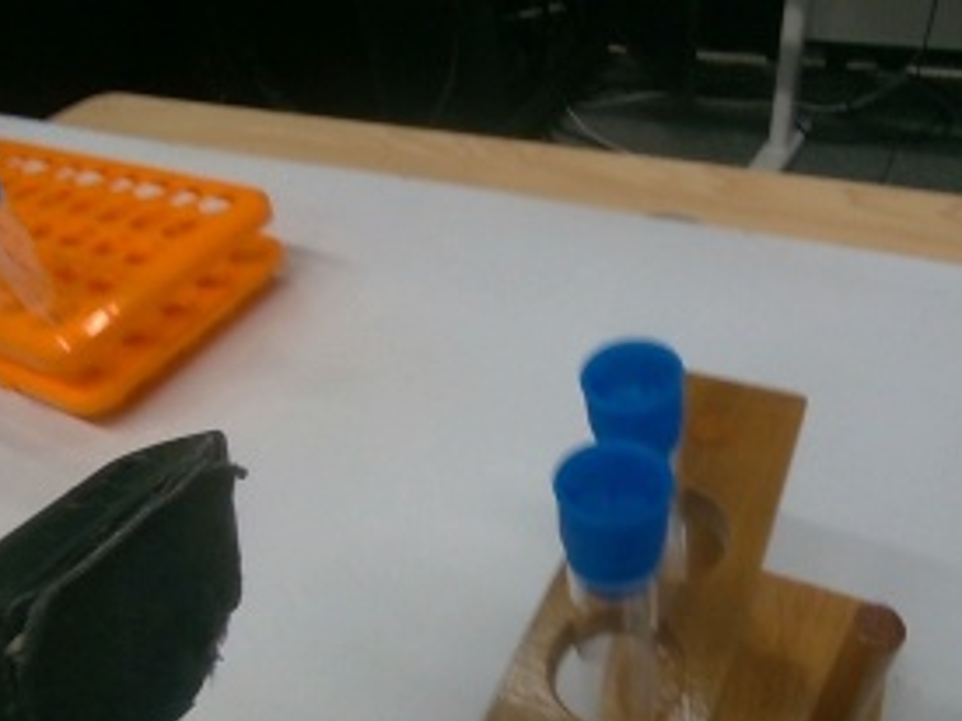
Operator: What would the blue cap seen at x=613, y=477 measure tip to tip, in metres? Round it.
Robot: 0.02 m
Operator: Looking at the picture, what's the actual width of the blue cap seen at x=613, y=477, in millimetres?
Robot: 14 mm
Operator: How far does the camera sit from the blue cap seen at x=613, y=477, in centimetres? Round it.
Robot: 10 cm
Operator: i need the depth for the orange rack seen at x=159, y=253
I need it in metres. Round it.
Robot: 0.32 m
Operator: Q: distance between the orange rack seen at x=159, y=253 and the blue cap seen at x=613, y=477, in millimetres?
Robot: 285 mm
